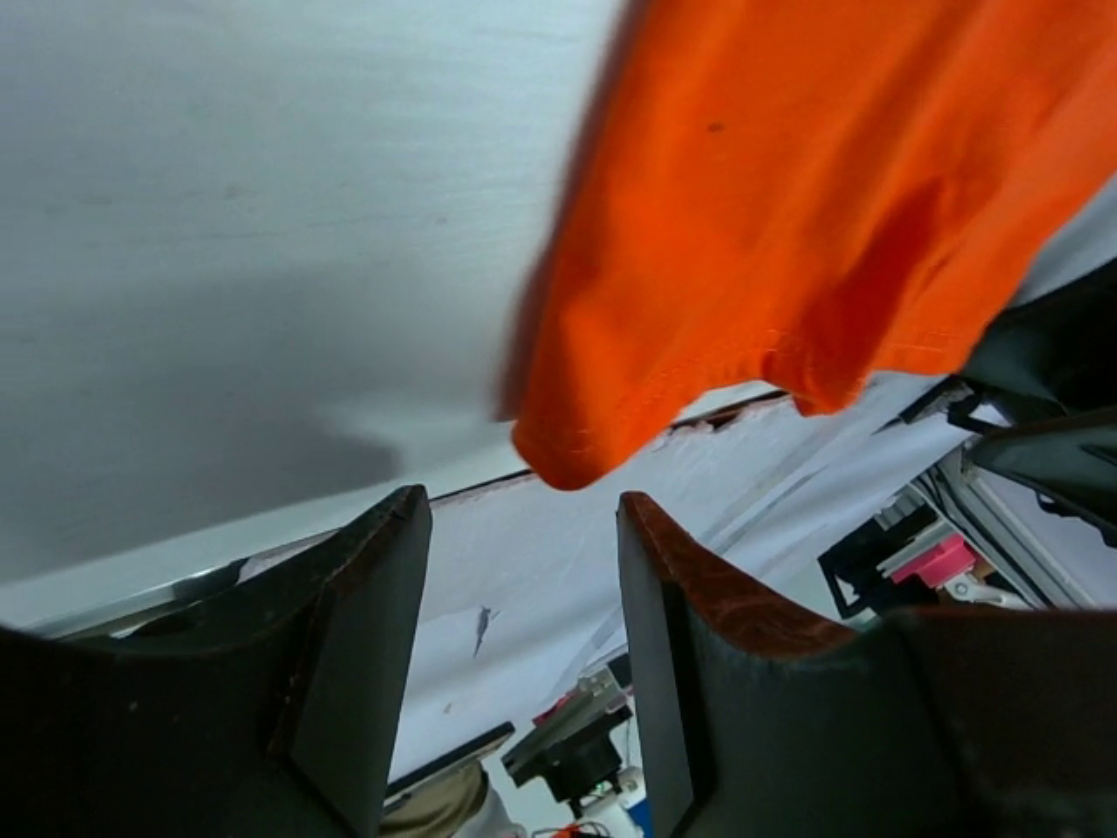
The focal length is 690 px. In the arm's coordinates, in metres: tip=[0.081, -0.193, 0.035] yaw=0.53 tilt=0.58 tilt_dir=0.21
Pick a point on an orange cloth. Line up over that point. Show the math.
Orange cloth: pixel (821, 187)
Where the gripper would land: (475, 431)
Error right in the picture ≈ 0.078 m
Error up in the picture ≈ 0.042 m
Picture right, in the arm's axes = (cos(yaw), sin(yaw)) = (cos(0.53), sin(0.53)) = (0.863, 0.506)
Picture up, in the arm's axes = (-sin(yaw), cos(yaw)) = (-0.506, 0.863)
Move = error right * picture right + error up * picture up = 0.078 * (0.863, 0.506) + 0.042 * (-0.506, 0.863) = (0.046, 0.076) m
Goal = tip + move = (0.081, -0.193) + (0.046, 0.076) = (0.127, -0.117) m
Distance to move = sqrt(0.046^2 + 0.076^2) = 0.089 m
Lined up already (within 0.02 m)? 0.089 >= 0.02, so no
